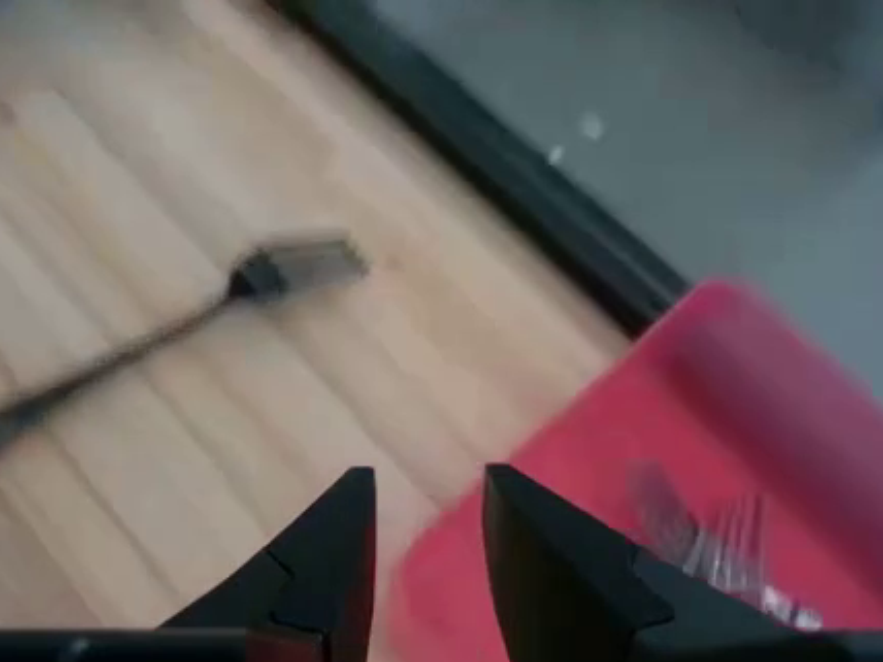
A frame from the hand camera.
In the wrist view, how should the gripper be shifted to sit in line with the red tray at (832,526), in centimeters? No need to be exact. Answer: 18 cm right; 10 cm down
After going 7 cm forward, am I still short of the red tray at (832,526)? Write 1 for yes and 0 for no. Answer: 1
